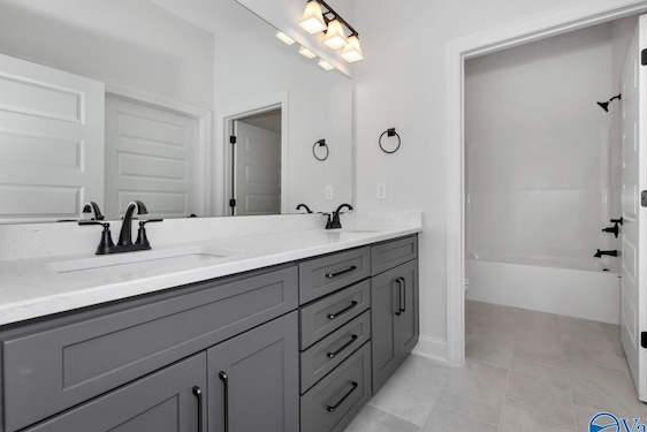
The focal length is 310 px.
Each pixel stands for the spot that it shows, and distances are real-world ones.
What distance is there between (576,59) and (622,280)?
2.22m

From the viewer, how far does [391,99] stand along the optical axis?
7.17ft

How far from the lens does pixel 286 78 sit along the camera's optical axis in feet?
6.14

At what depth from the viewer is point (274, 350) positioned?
3.22 feet

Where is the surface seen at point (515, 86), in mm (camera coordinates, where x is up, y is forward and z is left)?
(1402, 3279, -2091)

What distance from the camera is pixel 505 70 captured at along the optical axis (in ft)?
10.8

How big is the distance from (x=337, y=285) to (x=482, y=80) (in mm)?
3341

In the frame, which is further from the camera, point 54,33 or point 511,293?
point 511,293

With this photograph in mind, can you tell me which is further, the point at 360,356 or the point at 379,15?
the point at 379,15

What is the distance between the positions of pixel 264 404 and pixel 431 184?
5.21 ft

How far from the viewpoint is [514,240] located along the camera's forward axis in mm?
3339

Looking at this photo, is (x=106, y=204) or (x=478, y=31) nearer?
(x=106, y=204)

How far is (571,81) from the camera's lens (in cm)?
299

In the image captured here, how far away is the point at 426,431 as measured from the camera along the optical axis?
1.39m

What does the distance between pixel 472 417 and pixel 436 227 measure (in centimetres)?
103

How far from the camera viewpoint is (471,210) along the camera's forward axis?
3.58 metres

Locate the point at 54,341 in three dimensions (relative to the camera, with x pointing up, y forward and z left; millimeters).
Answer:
(-218, 580, 466)

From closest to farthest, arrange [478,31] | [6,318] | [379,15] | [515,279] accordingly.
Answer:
[6,318]
[478,31]
[379,15]
[515,279]

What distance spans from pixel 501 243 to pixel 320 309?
300 cm

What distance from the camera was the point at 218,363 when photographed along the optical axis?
83cm

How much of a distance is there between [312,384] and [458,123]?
1.65m

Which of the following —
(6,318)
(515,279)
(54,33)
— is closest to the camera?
(6,318)

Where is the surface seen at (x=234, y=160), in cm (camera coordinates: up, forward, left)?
(27, 155, 43)
